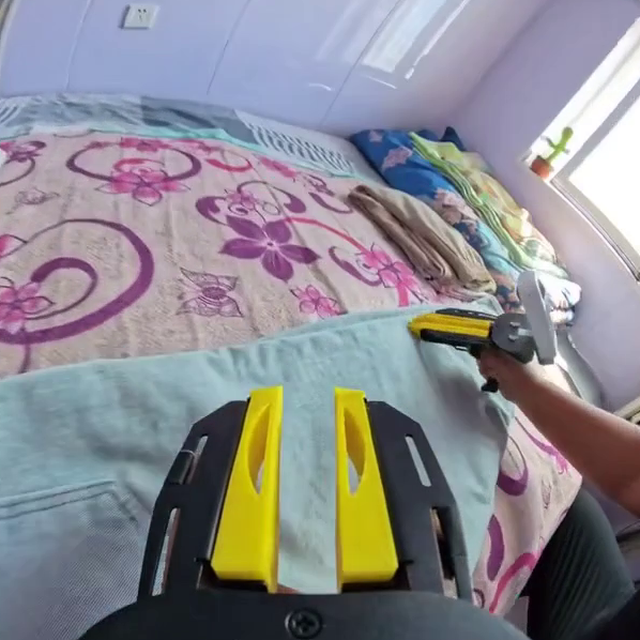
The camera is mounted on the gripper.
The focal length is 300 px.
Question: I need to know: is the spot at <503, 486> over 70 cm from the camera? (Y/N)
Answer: N

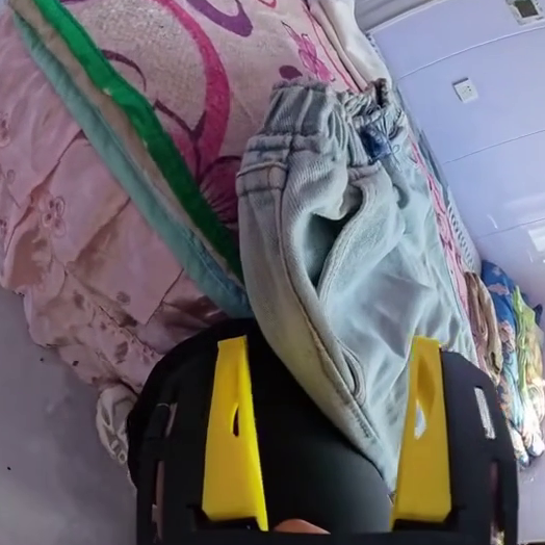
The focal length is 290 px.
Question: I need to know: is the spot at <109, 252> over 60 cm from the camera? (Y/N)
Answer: N

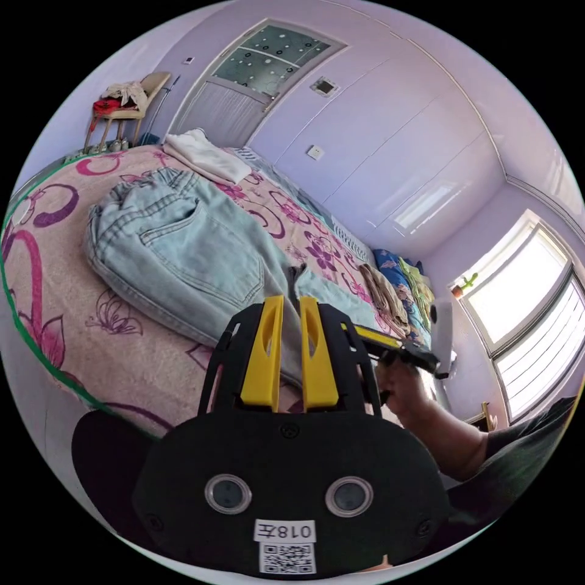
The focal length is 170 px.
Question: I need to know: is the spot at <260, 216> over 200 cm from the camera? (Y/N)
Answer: N

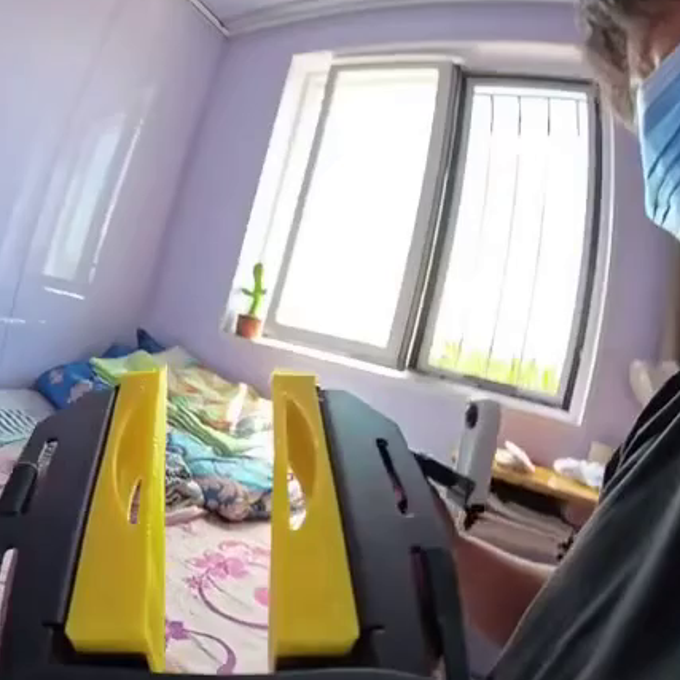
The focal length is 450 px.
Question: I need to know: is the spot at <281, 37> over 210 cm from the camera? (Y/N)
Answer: Y

